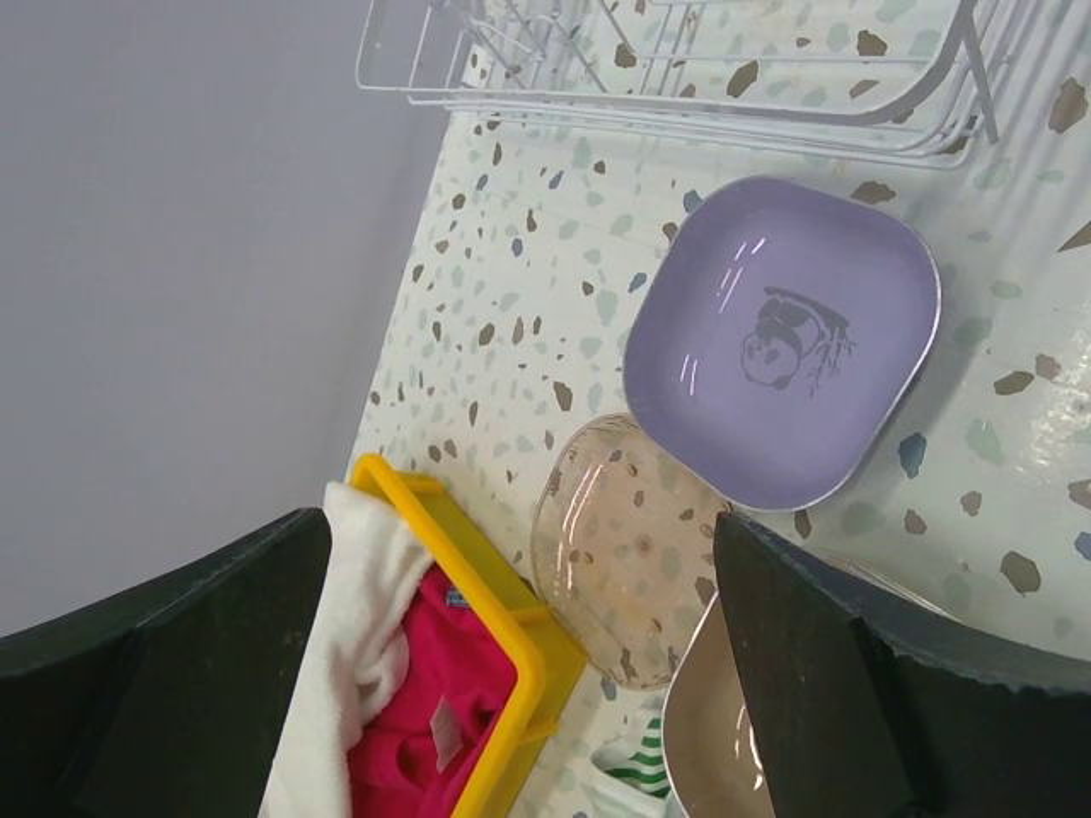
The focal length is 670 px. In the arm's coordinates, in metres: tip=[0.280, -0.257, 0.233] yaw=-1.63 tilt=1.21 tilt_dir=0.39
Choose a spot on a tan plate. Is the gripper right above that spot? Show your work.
Tan plate: at (623, 527)
Where the gripper would land: (898, 524)
Gap right in the image ≈ -0.159 m
Gap up in the image ≈ -0.001 m
Image right, in the arm's axes = (cos(yaw), sin(yaw)) = (cos(-1.63), sin(-1.63)) = (-0.059, -0.998)
Image up, in the arm's axes = (-sin(yaw), cos(yaw)) = (0.998, -0.059)
Move = gap right × image right + gap up × image up = -0.159 × (-0.059, -0.998) + (-0.001) × (0.998, -0.059) = (0.008, 0.159) m
Goal = tip + move = (0.280, -0.257) + (0.008, 0.159) = (0.288, -0.098) m
Length of the move = √(0.008² + 0.159²) = 0.159 m
Lined up (within 0.02 m)? 0.159 ≥ 0.02, so no
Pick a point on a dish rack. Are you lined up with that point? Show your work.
Dish rack: at (880, 80)
Where the gripper would land: (898, 524)
Gap right in the image ≈ 0.011 m, after correcting for the viewing angle (in raw pixels, the point is left of the landing spot)
Gap up in the image ≈ 0.210 m
Image right, in the arm's axes = (cos(yaw), sin(yaw)) = (cos(-1.63), sin(-1.63)) = (-0.059, -0.998)
Image up, in the arm's axes = (-sin(yaw), cos(yaw)) = (0.998, -0.059)
Move = gap right × image right + gap up × image up = 0.011 × (-0.059, -0.998) + 0.210 × (0.998, -0.059) = (0.209, -0.023) m
Goal = tip + move = (0.280, -0.257) + (0.209, -0.023) = (0.489, -0.280) m
Length of the move = √(0.209² + (-0.023)²) = 0.210 m
Lined up (within 0.02 m)? 0.210 ≥ 0.02, so no
